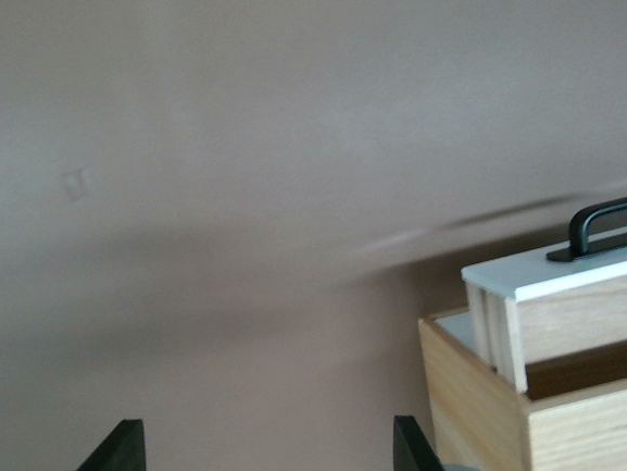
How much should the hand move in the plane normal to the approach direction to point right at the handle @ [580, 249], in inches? 8.9 inches to the right; 2.4 inches up
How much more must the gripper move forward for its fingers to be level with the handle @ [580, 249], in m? About 0.160 metres
